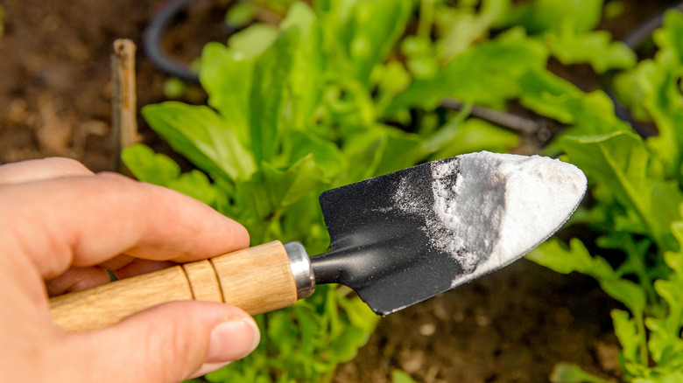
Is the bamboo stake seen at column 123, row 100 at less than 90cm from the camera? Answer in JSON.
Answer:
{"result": true}
